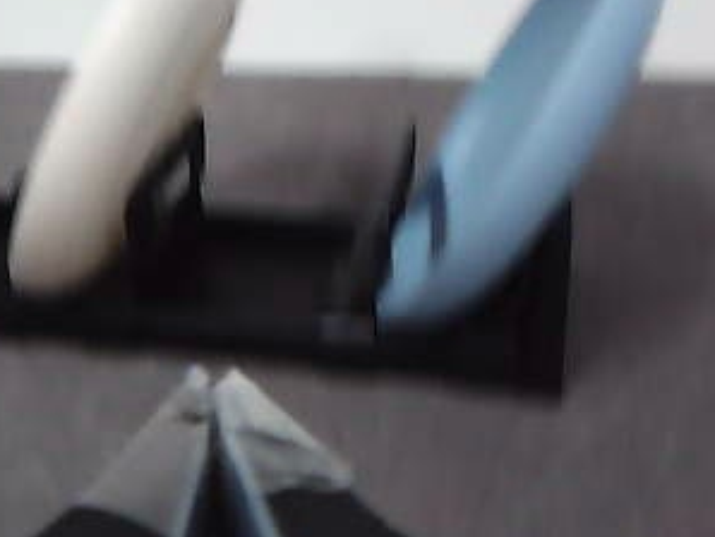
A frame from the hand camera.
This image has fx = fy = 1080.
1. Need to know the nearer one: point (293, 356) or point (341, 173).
point (293, 356)
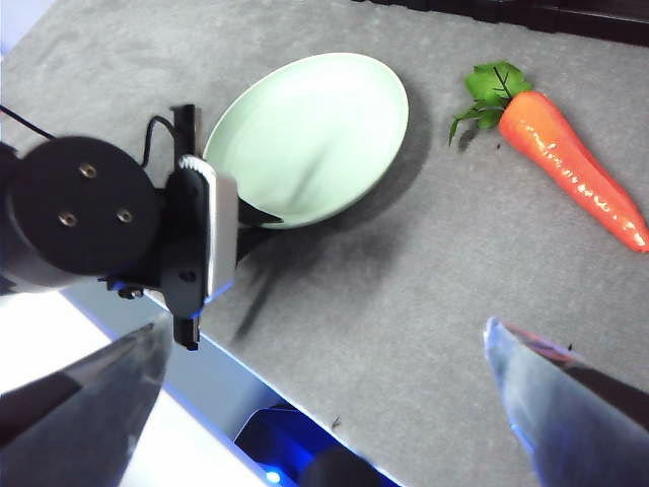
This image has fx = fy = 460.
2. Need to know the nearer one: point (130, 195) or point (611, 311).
point (130, 195)
